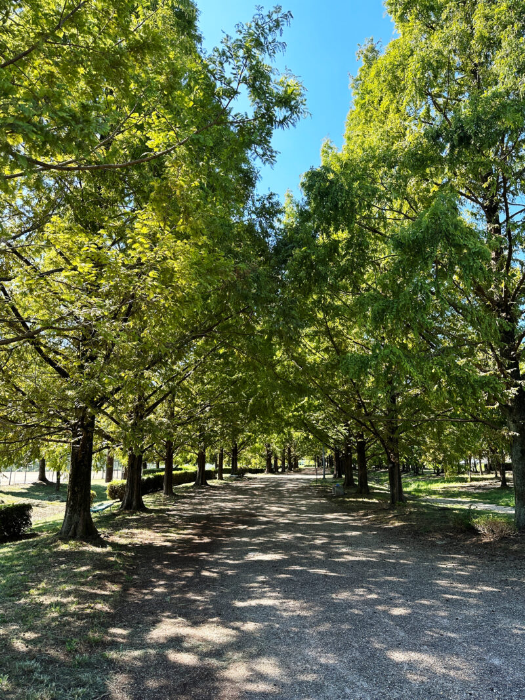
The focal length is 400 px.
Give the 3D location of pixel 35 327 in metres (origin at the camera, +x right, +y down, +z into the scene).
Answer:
(-3.48, -0.35, 6.12)

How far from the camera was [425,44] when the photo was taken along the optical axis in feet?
25.3

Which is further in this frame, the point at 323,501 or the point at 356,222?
the point at 323,501

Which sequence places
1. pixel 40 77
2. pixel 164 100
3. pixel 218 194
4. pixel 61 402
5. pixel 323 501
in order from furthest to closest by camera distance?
pixel 323 501
pixel 61 402
pixel 218 194
pixel 164 100
pixel 40 77

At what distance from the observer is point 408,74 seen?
25.3 feet

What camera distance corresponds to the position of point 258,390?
13297mm

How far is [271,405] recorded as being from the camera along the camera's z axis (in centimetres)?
1166

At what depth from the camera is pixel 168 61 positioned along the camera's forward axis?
4.82m

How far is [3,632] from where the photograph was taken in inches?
166

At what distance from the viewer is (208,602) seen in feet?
17.8

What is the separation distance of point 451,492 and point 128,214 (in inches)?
1046

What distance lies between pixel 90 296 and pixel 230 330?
363cm

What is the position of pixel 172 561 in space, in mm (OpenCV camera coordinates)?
(-1737, 4097, 7719)

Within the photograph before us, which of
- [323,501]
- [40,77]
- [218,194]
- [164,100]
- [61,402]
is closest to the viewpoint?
[40,77]

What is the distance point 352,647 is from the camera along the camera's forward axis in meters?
3.96

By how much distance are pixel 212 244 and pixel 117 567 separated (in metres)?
5.88

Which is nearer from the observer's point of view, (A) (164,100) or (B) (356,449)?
(A) (164,100)

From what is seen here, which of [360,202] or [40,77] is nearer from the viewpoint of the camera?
[40,77]

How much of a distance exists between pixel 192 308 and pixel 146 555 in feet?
17.9

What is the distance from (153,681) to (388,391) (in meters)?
8.79

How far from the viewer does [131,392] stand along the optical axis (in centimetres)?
721

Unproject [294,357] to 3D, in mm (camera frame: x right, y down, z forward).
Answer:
(745, 166, 9133)

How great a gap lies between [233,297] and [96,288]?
2301mm
